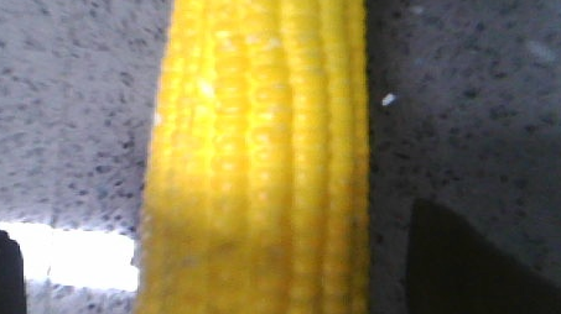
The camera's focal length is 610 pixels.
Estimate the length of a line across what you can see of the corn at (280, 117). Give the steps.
True size ≈ 4.6 cm
Opposite edges: (155, 117), (368, 117)
Size in pixels = 368 - 155 = 213 px
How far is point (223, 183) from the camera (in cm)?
11.9
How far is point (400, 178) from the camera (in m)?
0.16
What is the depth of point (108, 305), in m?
0.17
